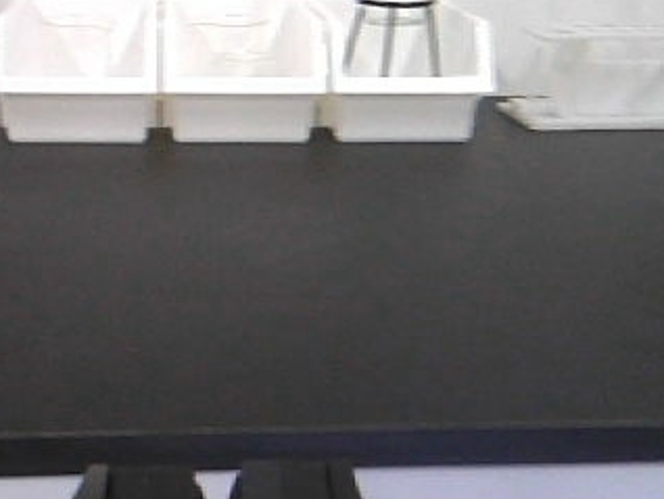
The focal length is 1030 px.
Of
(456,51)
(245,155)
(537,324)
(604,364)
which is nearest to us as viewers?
(604,364)

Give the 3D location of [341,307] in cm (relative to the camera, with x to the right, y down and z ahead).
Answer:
(0.5, 3.5, 62.9)

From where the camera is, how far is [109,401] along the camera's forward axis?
50.5 cm

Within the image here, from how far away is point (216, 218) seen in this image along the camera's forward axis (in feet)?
2.527

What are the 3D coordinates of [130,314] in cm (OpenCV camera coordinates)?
(-11.9, 3.8, 60.2)

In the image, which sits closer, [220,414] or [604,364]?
[220,414]

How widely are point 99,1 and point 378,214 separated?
1.541 feet

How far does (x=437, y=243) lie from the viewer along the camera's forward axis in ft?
2.450

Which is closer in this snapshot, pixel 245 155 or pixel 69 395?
pixel 69 395

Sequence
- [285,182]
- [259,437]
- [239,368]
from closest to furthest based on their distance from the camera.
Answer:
[259,437] → [239,368] → [285,182]

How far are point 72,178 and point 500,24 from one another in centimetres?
56.0

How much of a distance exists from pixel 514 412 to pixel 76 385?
220 millimetres

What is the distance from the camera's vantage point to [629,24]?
47.81 inches

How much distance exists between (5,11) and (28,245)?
37.5 centimetres

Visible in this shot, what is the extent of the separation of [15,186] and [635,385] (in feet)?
1.634

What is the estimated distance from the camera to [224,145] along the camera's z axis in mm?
961

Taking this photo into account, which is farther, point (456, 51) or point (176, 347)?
point (456, 51)

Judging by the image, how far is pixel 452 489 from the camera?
52.4 centimetres

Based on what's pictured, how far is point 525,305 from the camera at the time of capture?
65.0cm

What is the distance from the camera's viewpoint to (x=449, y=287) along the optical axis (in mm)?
672

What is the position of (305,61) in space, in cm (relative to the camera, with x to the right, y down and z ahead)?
(-2.5, -17.7, 98.1)

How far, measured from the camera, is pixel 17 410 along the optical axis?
491mm

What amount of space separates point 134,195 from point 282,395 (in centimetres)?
33.4
